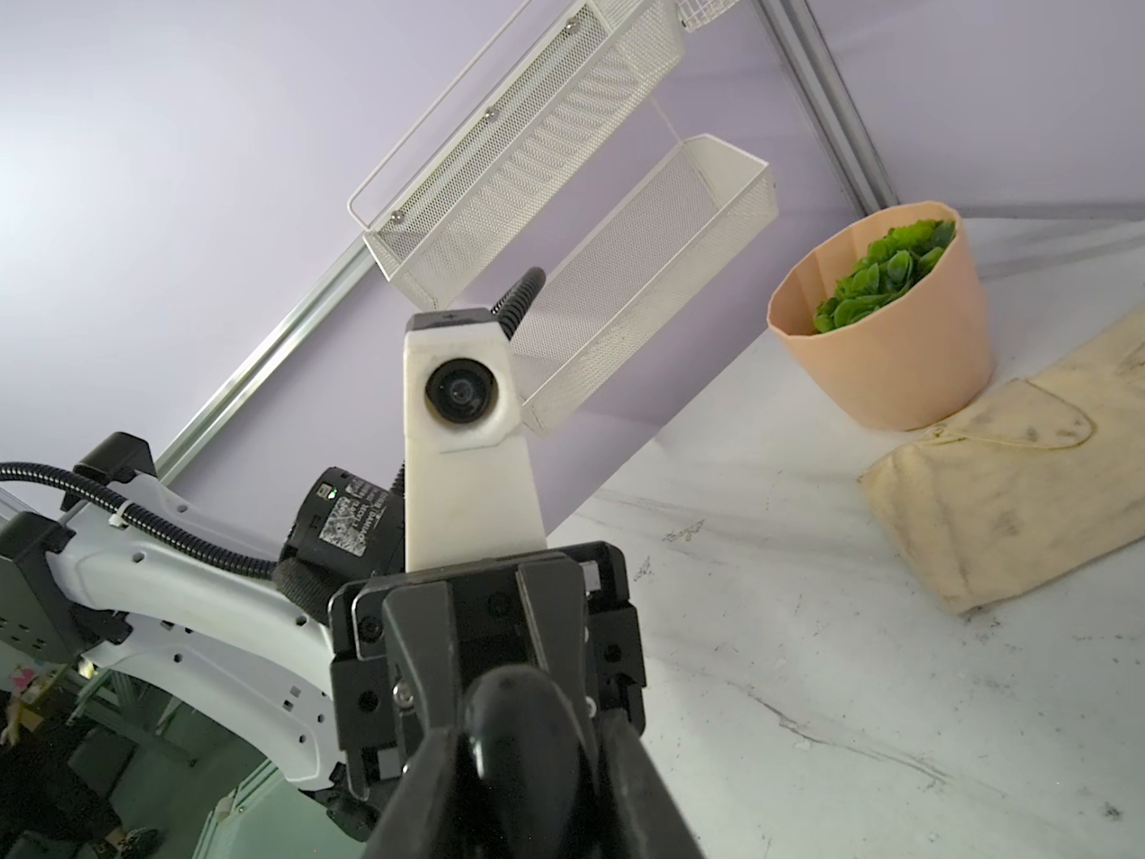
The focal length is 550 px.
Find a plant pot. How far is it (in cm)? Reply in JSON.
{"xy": [903, 368], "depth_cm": 39.5}
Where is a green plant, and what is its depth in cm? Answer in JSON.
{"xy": [903, 257], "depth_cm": 37.8}
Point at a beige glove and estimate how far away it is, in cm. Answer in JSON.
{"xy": [1098, 449], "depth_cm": 33.2}
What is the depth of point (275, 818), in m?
0.743
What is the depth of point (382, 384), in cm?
67.3
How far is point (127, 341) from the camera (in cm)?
61.4
